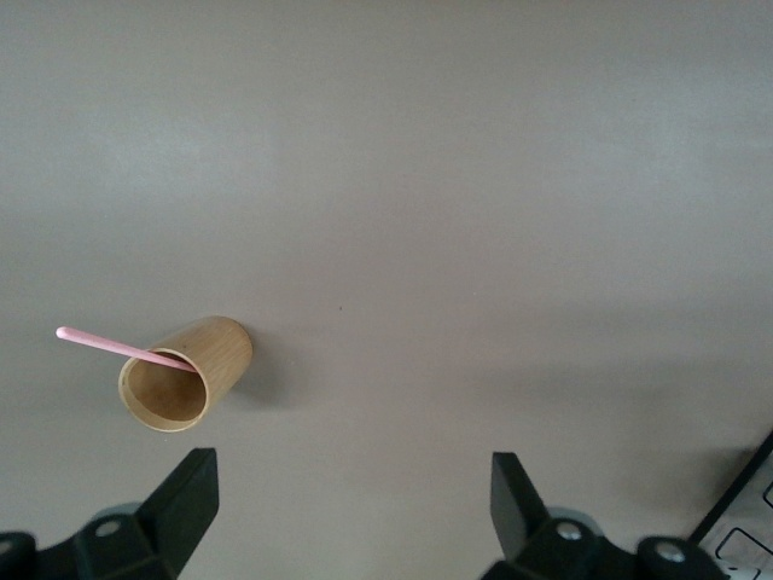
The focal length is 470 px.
Question: where's the pink chopstick from the tool tip, lateral vertical and depth
Answer in mm. Answer in JSON. Positive means right and down and forward.
Answer: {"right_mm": -212, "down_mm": -13, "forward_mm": 161}

Question: How far left or right of the fingertips is the wooden cup? Answer in mm. Answer in JSON. Count right as positive.
Answer: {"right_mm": -205}

Question: fingertips to the wooden cup, forward component along the gripper's axis only? Answer in mm. Answer in JSON.
Answer: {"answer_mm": 283}

